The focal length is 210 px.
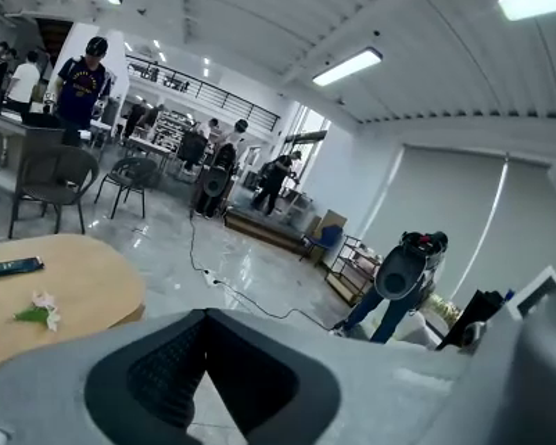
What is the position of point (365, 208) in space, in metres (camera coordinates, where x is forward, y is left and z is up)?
(3.694, -1.499, 0.221)

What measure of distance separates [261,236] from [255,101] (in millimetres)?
3238

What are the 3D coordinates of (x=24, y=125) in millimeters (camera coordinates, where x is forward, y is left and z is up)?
(613, 1581, 643)

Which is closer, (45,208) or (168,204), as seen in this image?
(45,208)

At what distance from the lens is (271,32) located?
228.5 cm

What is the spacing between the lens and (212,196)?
2.957 meters

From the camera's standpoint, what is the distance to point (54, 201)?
772 millimetres

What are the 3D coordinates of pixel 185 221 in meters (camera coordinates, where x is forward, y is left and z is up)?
(2.697, 1.268, 0.009)

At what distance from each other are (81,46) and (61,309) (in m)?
4.953

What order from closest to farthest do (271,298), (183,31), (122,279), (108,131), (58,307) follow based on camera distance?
1. (58,307)
2. (122,279)
3. (271,298)
4. (183,31)
5. (108,131)

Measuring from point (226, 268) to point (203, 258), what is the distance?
27.1 cm

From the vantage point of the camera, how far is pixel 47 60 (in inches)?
78.97

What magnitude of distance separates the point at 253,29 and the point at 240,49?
0.718 meters

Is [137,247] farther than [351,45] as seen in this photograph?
No

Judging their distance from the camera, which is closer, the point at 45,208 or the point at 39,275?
the point at 39,275

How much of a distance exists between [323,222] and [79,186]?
402.0cm

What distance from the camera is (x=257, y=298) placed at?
75.66 inches

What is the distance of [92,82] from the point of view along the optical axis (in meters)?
1.104

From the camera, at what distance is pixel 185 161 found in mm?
3930

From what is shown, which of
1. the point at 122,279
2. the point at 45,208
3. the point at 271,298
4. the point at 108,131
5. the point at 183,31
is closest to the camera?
the point at 122,279

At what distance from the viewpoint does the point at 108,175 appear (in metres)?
1.659

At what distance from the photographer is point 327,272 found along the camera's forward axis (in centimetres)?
377.7

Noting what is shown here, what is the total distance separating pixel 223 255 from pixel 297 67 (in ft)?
9.687
